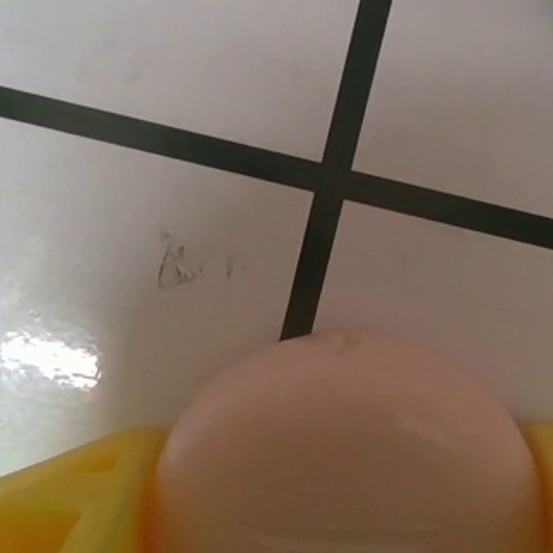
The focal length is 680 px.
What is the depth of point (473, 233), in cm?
8.8
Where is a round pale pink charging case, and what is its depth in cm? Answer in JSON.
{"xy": [343, 478], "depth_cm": 7.5}
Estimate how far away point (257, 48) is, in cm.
8.5
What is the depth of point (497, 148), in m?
0.09
